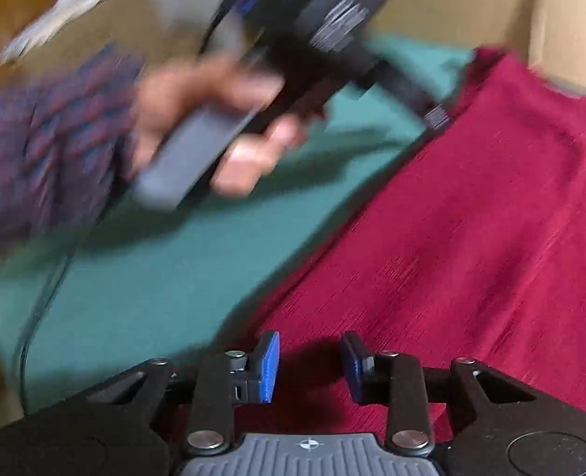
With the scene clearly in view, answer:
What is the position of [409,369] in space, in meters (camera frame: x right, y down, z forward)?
(0.031, 0.035, 0.085)

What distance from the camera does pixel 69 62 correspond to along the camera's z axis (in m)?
0.562

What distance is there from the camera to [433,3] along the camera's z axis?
1.228 ft

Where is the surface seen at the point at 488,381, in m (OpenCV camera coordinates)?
(0.051, 0.037, 0.075)

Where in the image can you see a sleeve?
(21, 154)

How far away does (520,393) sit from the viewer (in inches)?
2.55

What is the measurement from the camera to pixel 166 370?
0.275 feet

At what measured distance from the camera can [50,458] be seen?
0.139 feet

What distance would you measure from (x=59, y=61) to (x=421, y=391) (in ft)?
2.708

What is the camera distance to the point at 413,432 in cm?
5.8

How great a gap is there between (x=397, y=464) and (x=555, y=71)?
0.475 metres

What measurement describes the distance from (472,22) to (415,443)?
0.496 meters

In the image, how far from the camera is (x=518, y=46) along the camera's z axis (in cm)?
32.7

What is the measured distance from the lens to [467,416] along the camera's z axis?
0.064 metres

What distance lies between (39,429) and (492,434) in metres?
0.091
